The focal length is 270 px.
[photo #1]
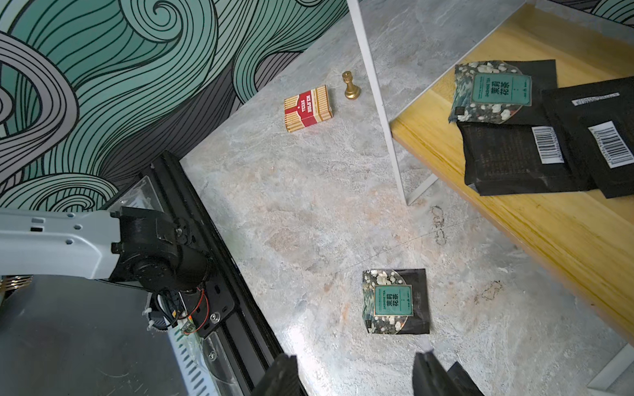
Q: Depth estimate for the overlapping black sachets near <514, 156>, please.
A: Roughly 20.6 centimeters.
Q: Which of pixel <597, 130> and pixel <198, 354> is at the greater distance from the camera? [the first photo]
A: Pixel <198, 354>.
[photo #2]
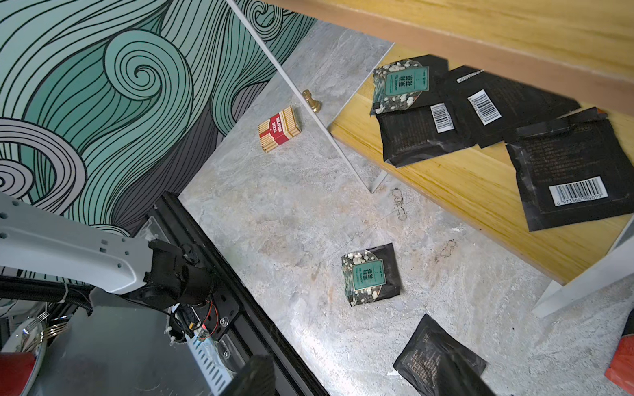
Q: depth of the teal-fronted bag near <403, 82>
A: Roughly 30.6 centimeters.
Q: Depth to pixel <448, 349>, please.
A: Roughly 32.3 centimeters.
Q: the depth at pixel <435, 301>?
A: Roughly 35.2 centimeters.
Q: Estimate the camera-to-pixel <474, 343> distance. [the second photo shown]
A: Roughly 31.4 centimeters.
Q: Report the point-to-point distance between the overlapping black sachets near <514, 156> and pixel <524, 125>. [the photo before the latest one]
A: Roughly 3.2 centimeters.
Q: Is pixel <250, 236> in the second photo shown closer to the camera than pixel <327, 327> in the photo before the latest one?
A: No.
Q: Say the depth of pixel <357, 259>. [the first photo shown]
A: Roughly 39.0 centimeters.
